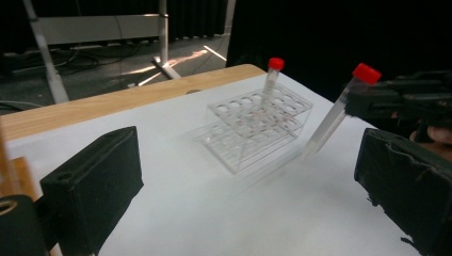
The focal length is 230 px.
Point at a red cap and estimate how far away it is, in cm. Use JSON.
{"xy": [365, 73], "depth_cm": 20.2}
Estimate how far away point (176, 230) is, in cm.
25.5
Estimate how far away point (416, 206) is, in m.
0.066
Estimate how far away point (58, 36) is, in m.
1.371
